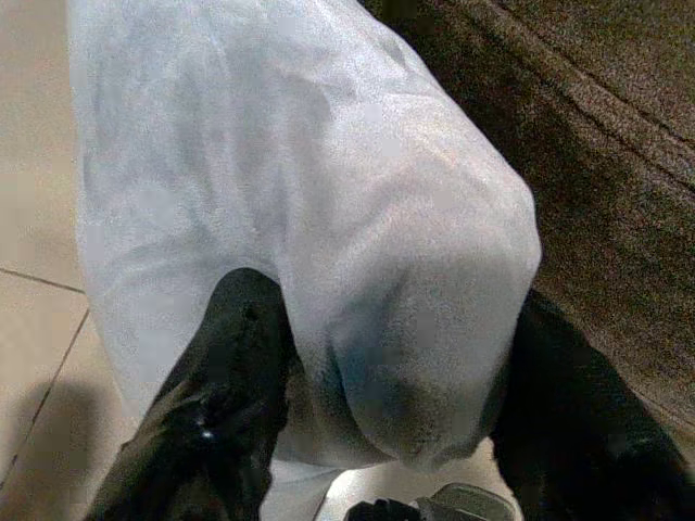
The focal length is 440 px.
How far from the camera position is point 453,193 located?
2.67 inches

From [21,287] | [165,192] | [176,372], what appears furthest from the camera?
[21,287]

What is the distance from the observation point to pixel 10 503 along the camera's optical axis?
439 millimetres

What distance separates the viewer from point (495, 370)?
0.068m

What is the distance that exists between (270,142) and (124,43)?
0.237 ft

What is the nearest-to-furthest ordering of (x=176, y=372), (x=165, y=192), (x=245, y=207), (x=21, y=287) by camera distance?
(x=176, y=372)
(x=245, y=207)
(x=165, y=192)
(x=21, y=287)

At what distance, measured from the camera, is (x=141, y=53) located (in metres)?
0.111

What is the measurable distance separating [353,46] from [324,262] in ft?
0.155

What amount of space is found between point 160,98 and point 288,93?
1.67 inches

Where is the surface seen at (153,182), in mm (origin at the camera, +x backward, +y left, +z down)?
(-110, 49, -19)

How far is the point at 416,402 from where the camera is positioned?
67 millimetres

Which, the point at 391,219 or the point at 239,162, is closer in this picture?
the point at 391,219

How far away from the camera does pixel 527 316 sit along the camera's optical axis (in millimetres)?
70

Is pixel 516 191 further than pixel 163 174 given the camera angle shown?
No

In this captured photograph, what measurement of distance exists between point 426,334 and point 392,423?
0.018m

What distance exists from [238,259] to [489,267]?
5.1cm

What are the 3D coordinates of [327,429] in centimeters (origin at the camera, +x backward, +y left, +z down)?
(-8.2, 0.4, 3.2)

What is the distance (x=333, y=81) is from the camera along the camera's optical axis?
81 mm

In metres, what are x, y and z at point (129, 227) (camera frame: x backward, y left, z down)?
(-0.122, 0.061, -0.009)

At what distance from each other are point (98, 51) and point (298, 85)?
0.305 ft

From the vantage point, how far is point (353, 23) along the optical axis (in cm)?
9.1

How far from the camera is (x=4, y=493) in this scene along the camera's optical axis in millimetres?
443

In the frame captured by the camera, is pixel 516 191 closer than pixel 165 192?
Yes
